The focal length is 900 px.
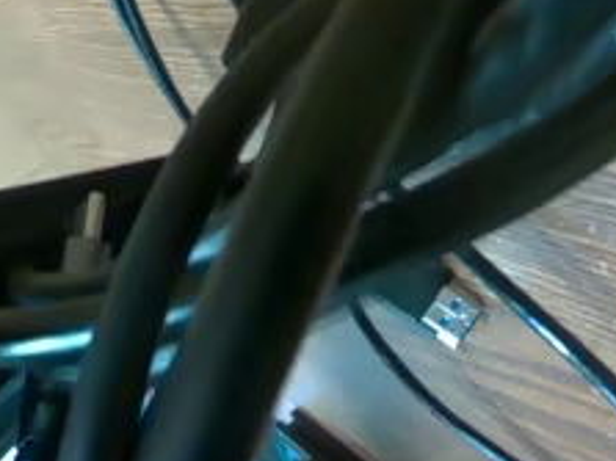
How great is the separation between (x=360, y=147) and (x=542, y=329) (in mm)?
182

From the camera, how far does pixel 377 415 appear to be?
1.448 ft

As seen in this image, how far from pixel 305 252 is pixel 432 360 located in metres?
0.279

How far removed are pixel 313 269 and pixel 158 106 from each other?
0.362 m

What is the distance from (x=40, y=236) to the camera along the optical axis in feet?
0.402

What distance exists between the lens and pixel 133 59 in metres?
0.400

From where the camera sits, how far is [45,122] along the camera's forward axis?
744 mm

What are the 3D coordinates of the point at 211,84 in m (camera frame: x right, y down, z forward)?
(-0.037, -0.055, 0.340)

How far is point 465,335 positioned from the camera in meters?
0.291

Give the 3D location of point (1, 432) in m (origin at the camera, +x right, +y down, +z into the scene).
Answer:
(-0.051, 0.034, 0.145)

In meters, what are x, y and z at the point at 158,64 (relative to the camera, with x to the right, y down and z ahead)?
(-0.061, -0.068, 0.364)

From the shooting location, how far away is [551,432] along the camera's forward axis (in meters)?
0.291

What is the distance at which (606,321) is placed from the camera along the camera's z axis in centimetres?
22.6

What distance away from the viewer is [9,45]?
65.7 centimetres

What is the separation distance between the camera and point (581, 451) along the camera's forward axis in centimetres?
28.1
